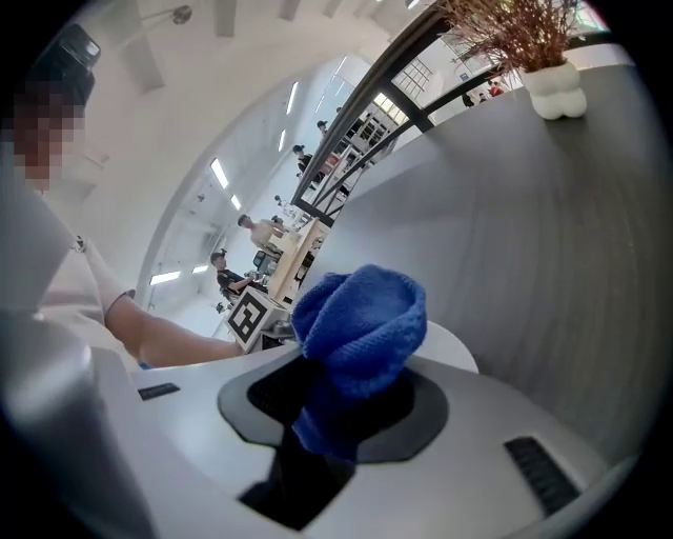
Which object, the bunched blue cloth at (360, 328) or the point at (442, 213), has more distance to the camera? the point at (442, 213)
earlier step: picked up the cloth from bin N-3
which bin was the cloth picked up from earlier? it was picked up from bin N-3.
For my depth test, please say which of the point at (340, 308) and the point at (375, 258) is the farther object. the point at (375, 258)
Tell me how far into the scene the point at (267, 370) sits, measured from the camera. (Unit: cm) around 6.4 cm
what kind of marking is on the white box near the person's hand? a black and white square marker
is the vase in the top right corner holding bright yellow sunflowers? no, it's holding thin reddish-brown dried stems.
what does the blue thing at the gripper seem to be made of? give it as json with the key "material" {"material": "fabric"}
How far does the camera sit from the point at (451, 237)? (Unit: cm) around 21.1 cm
